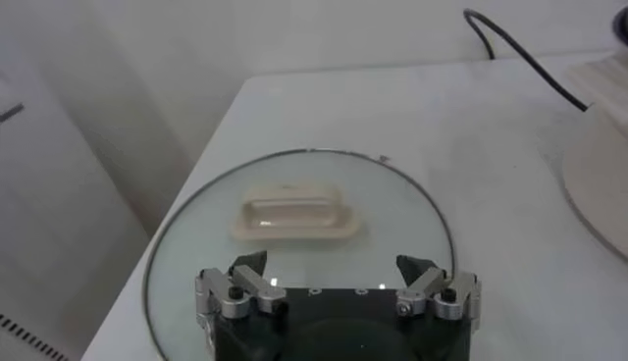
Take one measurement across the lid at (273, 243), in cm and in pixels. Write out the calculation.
True span ≈ 28.5 cm
Edges: (145, 291), (421, 189)
Apparent span = √((421 - 145)² + (291 - 189)²) = 294 px
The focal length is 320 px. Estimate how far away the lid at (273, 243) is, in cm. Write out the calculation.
Distance from the camera = focal length · true span / apparent span = 320 · 28.5 / 294 = 31.0 cm
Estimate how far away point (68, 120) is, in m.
0.534
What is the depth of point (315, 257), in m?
0.294
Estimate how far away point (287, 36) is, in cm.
56.9
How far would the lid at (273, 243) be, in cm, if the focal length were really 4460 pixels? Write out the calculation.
Distance from the camera = focal length · true span / apparent span = 4460 · 28.5 / 294 = 432.3 cm
